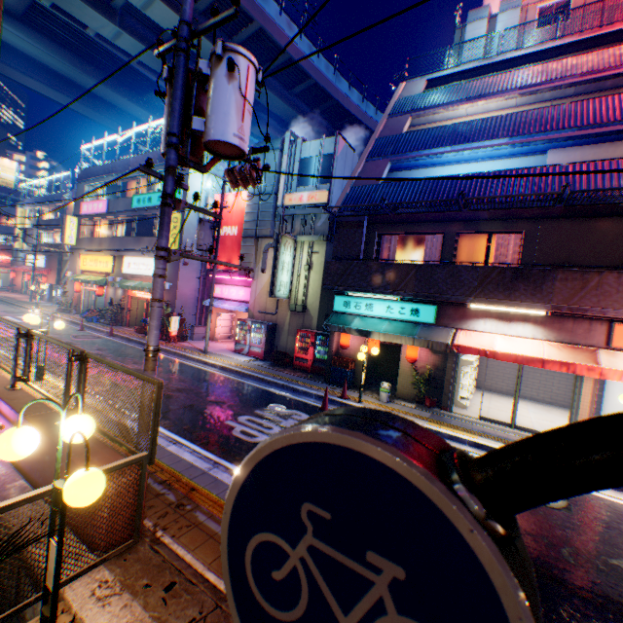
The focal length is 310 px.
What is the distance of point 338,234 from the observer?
13.1 m

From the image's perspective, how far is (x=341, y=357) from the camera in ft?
47.8

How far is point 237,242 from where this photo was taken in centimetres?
1975

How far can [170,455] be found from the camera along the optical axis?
6621 mm

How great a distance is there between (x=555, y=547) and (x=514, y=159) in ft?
42.6

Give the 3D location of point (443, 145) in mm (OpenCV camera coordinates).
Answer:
(5525, -6952, 13047)

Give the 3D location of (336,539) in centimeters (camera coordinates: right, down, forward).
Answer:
(4, 37, 51)

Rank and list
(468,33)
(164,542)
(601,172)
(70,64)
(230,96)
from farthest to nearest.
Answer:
(70,64) → (468,33) → (230,96) → (164,542) → (601,172)

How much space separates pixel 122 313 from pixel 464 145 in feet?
81.4

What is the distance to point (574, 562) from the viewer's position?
5.21 meters

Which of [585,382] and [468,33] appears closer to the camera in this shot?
[585,382]

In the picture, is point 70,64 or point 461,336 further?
point 70,64

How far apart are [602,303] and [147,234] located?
25746mm

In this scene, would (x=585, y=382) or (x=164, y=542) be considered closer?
(x=164, y=542)

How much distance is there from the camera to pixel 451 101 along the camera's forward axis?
48.7 feet

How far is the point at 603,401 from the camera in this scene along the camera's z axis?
45.2 feet

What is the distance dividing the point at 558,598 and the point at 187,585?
202 inches

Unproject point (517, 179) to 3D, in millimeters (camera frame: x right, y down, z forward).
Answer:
(6873, -4403, 10398)

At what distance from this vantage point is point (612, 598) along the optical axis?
15.0 ft

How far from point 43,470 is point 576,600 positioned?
822 centimetres

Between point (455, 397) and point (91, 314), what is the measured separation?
27.2m

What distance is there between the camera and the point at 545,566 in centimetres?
505

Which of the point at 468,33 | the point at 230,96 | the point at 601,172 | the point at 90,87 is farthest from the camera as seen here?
the point at 90,87
